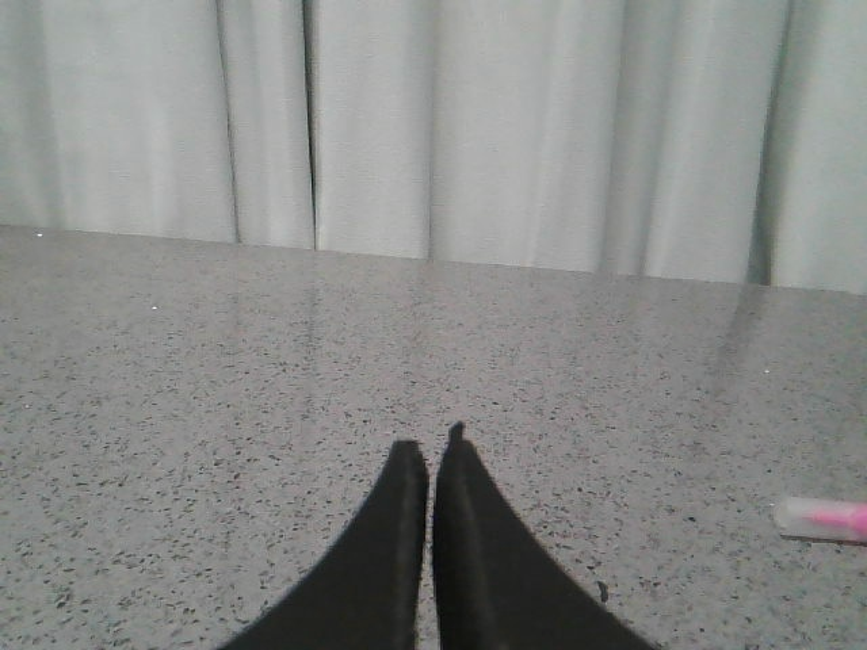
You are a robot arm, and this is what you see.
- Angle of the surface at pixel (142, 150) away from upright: 0°
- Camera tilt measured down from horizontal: 22°
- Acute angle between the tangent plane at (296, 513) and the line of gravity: 90°
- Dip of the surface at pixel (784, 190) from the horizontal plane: 88°
